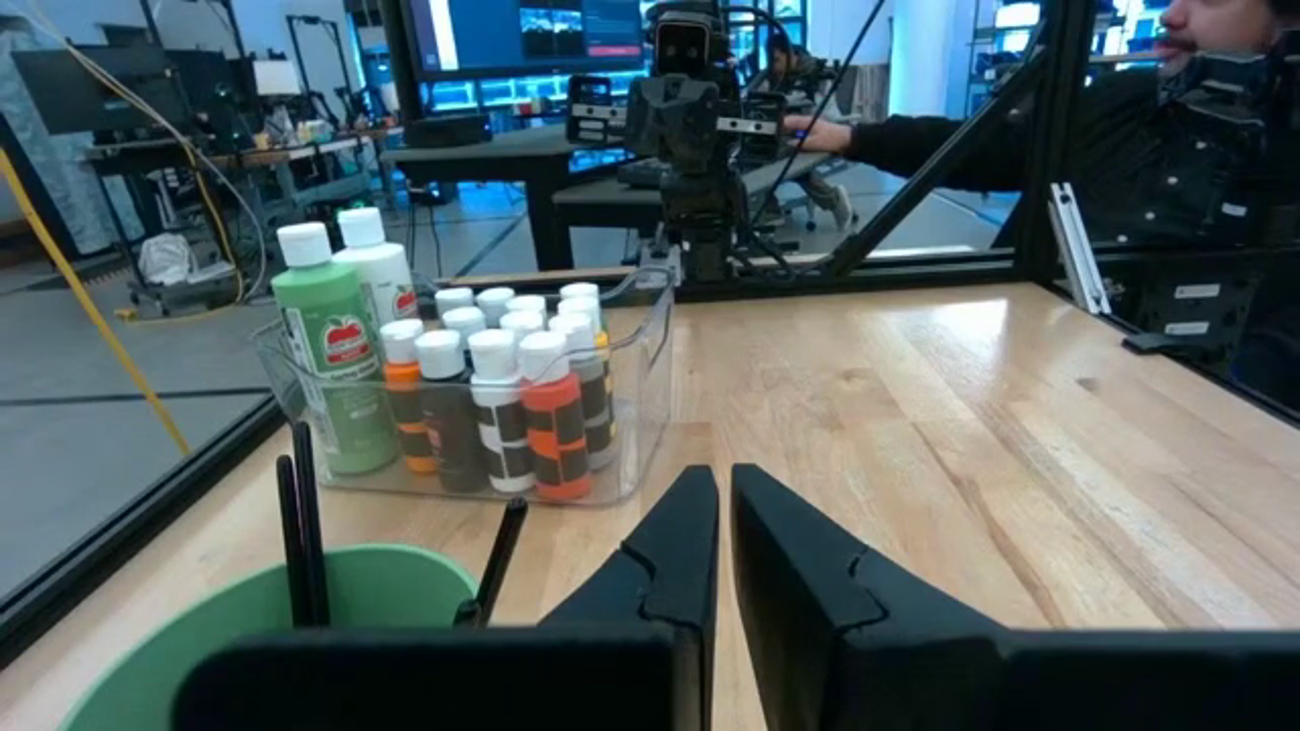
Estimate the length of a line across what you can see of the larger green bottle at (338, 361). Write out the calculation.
True size ≈ 15.9 cm
Opposite edges: (301, 225), (368, 469)
Apparent size = √((368 − 301)² + (469 − 225)²) = 253 px
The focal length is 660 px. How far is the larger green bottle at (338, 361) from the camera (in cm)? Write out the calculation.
Distance from the camera = focal length × true size / apparent size = 660 × 15.9 / 253 = 41.5 cm
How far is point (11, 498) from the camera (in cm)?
200.9
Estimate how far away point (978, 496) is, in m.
0.374
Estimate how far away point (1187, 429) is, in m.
0.418
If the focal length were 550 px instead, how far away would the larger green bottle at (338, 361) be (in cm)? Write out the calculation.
Distance from the camera = focal length × true size / apparent size = 550 × 15.9 / 253 = 34.6 cm
